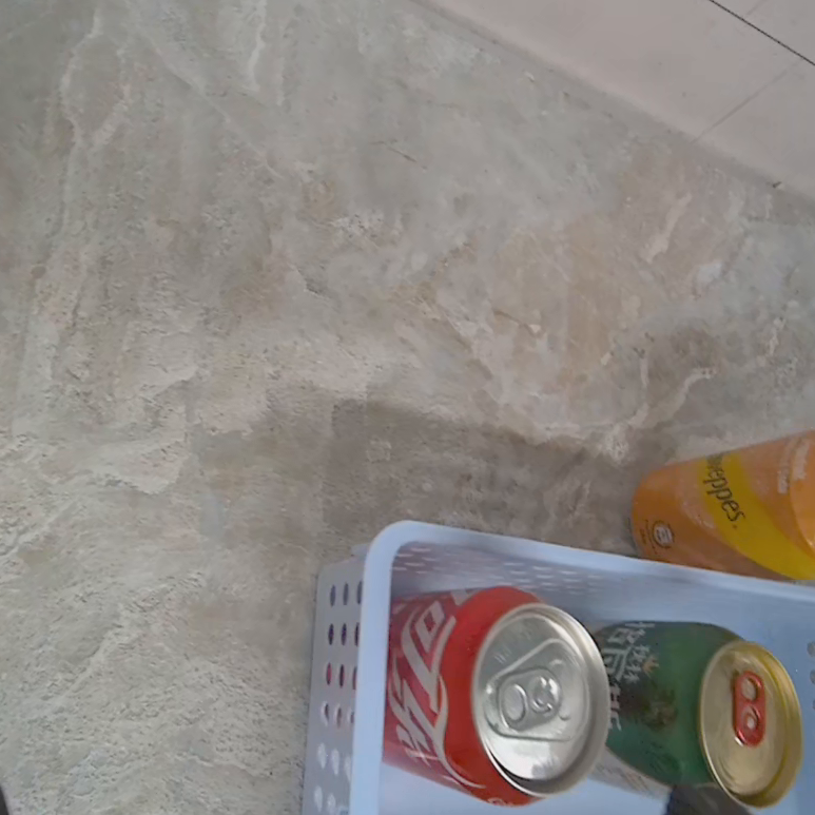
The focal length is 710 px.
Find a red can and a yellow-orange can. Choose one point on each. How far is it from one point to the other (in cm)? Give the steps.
Red can: pixel (498, 674), depth ≈ 21.6 cm
Yellow-orange can: pixel (793, 506), depth ≈ 31.2 cm
Offset in the image plane ≈ 15.7 cm
Depth offset = 31.2 - 21.6 = 9.6 cm
Straight-line distance = sqrt(offset in the image plane^2 + depth offset^2) = sqrt(15.7^2 + 9.6^2) = 18.4 cm
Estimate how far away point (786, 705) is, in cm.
26.2
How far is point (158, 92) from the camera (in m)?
0.34
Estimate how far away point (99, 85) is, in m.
0.33
